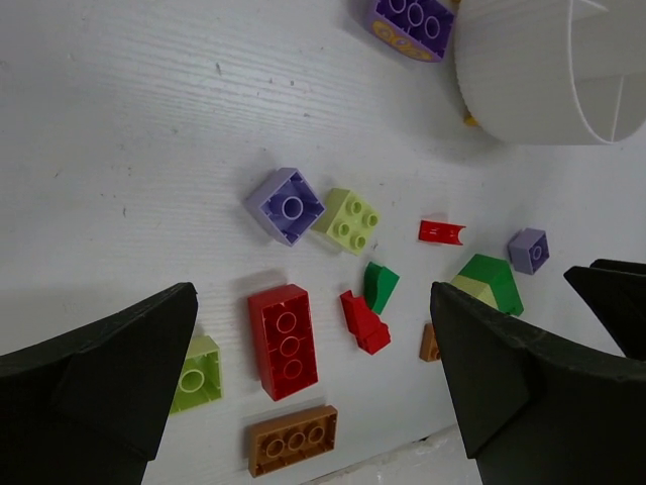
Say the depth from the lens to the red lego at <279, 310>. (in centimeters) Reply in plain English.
The z-distance from the camera to the red lego at <279, 310> is 23 cm.
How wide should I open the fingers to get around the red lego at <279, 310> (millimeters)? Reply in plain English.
The red lego at <279, 310> is approximately 36 mm in width.
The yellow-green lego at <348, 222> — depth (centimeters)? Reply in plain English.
The z-distance from the camera to the yellow-green lego at <348, 222> is 25 cm.
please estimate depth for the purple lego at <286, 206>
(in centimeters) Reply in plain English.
The distance between the lens and the purple lego at <286, 206> is 23 cm.
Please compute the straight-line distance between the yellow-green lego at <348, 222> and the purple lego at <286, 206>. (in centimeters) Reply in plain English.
The purple lego at <286, 206> lies at a distance from the yellow-green lego at <348, 222> of about 4 cm.
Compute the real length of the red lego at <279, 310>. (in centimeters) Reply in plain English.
A ruler laid along the red lego at <279, 310> would read about 7 cm.
